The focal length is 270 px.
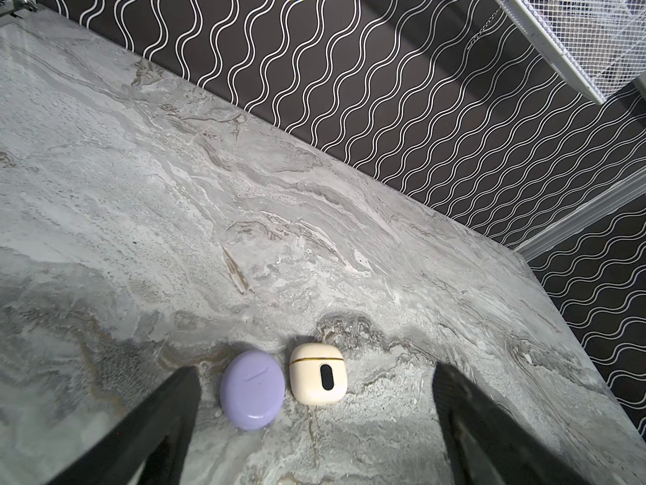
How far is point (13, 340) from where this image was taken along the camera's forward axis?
164 millimetres

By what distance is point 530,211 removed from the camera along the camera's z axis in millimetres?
740

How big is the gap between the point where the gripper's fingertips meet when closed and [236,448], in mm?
147

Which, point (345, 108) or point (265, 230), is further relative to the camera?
point (345, 108)

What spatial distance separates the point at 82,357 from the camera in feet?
0.582

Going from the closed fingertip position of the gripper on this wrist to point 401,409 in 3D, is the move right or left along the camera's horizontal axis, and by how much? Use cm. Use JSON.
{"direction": "right", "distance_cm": 8.3}

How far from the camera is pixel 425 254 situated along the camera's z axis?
502 millimetres

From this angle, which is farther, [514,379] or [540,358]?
[540,358]

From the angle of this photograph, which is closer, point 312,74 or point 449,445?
point 449,445

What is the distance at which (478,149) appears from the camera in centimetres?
59.1

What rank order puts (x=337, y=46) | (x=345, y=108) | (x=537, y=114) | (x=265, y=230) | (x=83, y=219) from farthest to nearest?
1. (x=537, y=114)
2. (x=345, y=108)
3. (x=337, y=46)
4. (x=265, y=230)
5. (x=83, y=219)

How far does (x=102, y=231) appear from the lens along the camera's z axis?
224 millimetres

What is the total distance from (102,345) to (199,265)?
89 millimetres

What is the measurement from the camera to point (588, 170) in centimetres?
65.8

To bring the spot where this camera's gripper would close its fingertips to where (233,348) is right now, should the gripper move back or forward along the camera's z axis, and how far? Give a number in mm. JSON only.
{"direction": "forward", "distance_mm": 136}

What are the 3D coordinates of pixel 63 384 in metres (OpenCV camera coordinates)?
(-0.157, 0.080, 0.166)

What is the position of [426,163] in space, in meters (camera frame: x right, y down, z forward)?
(0.232, -0.168, 0.604)

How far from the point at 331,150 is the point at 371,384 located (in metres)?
0.420

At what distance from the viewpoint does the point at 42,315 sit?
17.7cm

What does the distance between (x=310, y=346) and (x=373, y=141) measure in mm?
433

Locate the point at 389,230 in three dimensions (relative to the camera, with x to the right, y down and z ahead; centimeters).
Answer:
(11.8, -2.1, 48.0)

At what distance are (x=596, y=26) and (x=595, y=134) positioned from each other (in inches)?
14.94

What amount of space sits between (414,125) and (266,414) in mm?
526

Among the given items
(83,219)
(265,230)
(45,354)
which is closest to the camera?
(45,354)

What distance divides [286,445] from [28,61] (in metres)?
0.435

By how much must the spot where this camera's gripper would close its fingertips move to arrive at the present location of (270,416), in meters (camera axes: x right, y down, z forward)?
(-0.036, 0.072, 0.107)

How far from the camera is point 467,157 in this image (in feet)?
1.982
